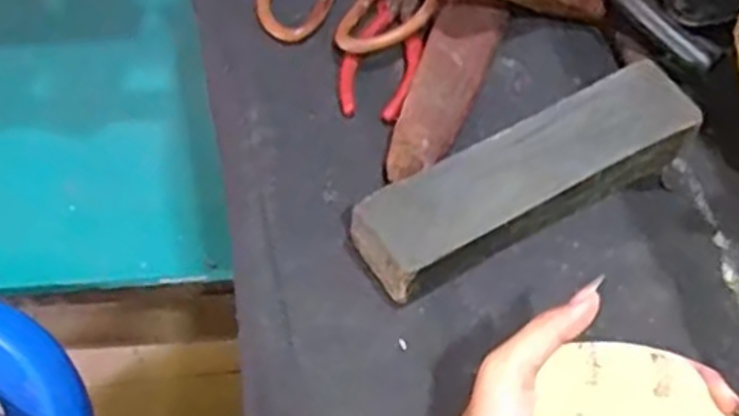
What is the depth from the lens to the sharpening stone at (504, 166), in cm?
47.1
